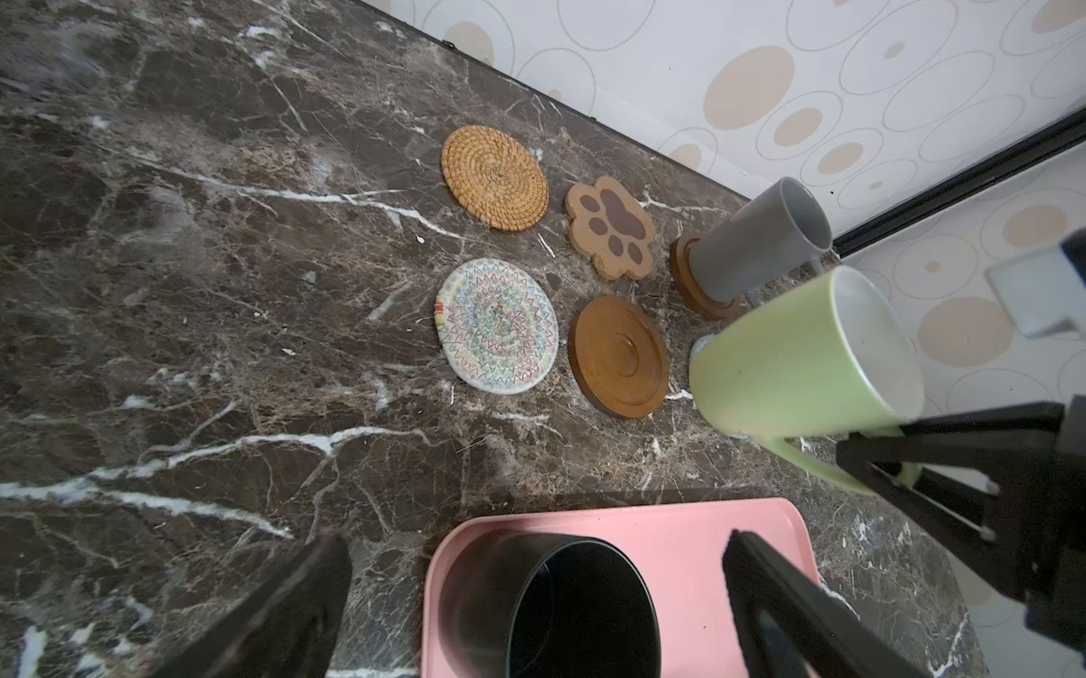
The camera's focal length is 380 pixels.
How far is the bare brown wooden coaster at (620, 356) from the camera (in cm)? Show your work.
Physical span ≈ 10.8 cm
Edge pixels: (605, 296), (631, 419)
Apparent span = √((631 - 605)² + (419 - 296)²) = 126 px
Depth = focal length · physical span / apparent span = 380 · 10.8 / 126 = 32.6 cm
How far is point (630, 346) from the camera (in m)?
0.36
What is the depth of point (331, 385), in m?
0.24
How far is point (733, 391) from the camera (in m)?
0.24
